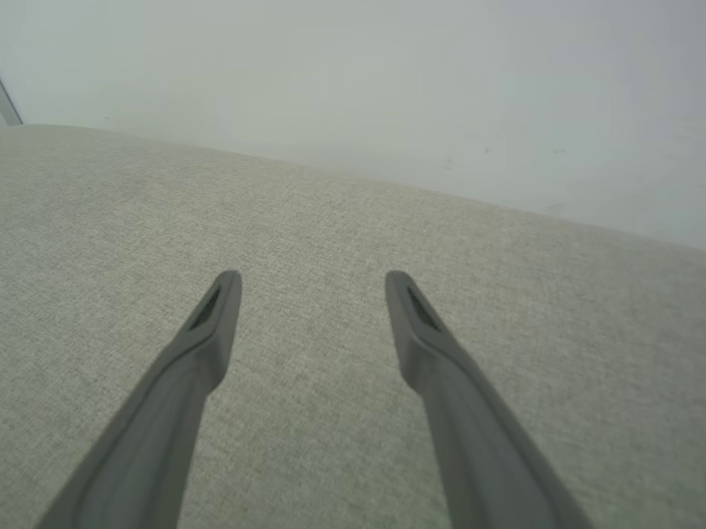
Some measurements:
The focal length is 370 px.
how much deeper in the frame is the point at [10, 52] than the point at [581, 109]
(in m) about 0.251m
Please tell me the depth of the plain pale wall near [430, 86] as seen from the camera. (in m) about 0.422m
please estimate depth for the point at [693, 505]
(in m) about 0.124m
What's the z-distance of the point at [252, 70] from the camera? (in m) about 0.484m
